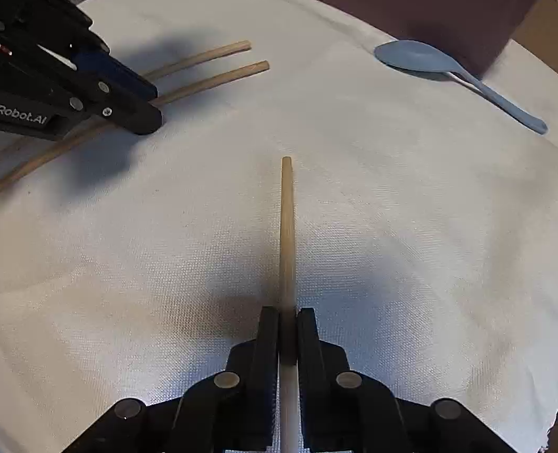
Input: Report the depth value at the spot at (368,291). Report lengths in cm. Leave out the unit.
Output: 13.5
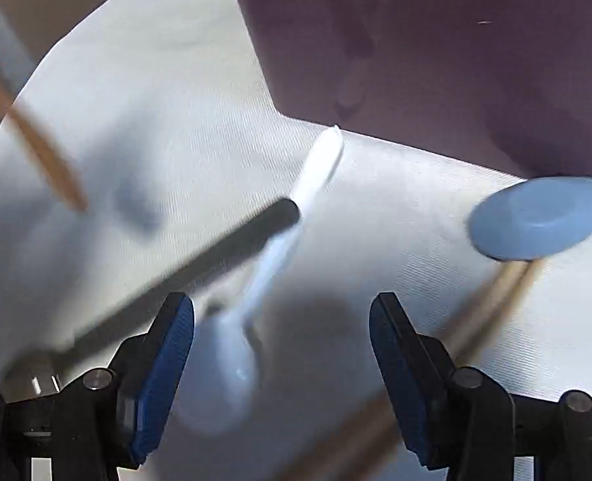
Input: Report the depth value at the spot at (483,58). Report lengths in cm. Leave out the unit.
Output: 10.9
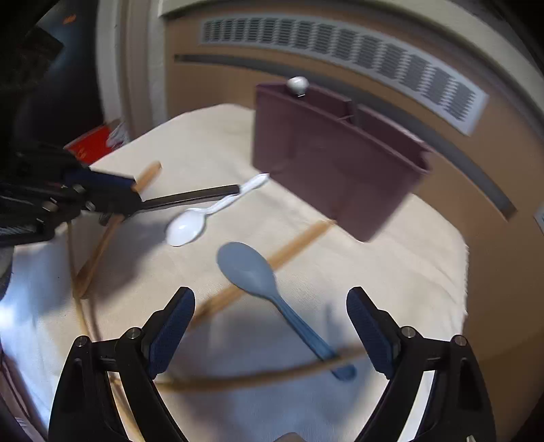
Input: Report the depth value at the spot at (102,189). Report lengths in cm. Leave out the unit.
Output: 10.0
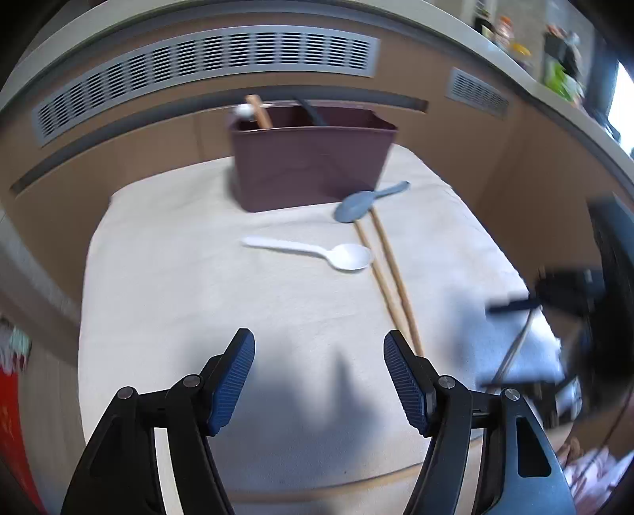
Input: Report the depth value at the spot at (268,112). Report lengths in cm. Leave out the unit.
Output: 24.4
